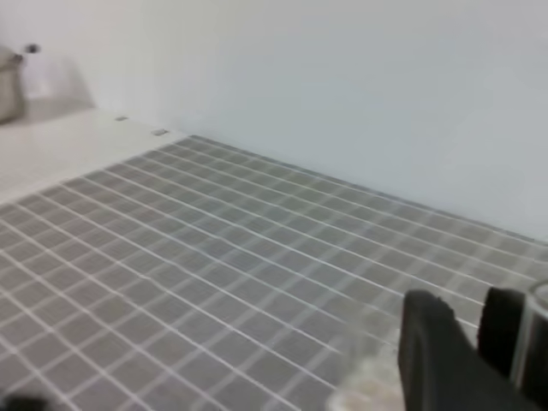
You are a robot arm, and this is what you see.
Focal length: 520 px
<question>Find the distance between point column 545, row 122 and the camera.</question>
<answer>60.7 cm</answer>
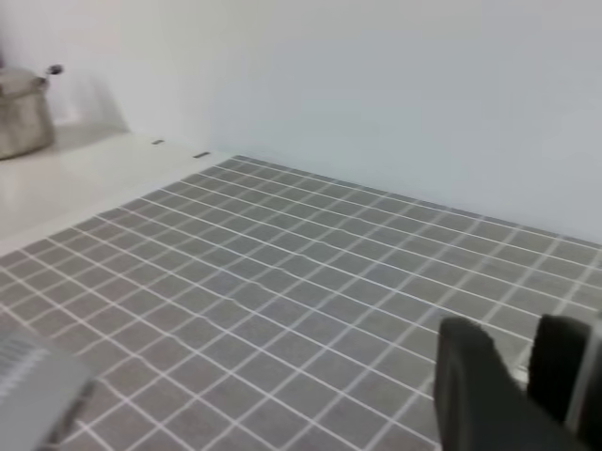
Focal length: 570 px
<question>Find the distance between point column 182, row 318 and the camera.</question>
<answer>57.9 cm</answer>
